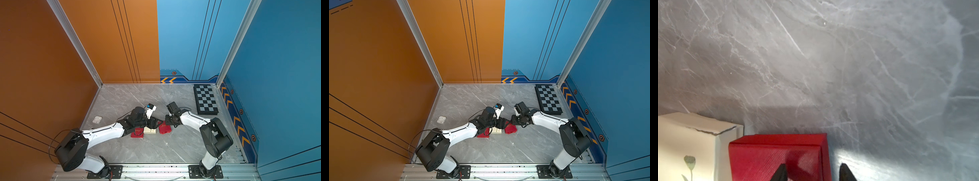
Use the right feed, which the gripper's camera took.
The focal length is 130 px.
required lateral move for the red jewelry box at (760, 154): left
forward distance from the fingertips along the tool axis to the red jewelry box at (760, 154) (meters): 0.011
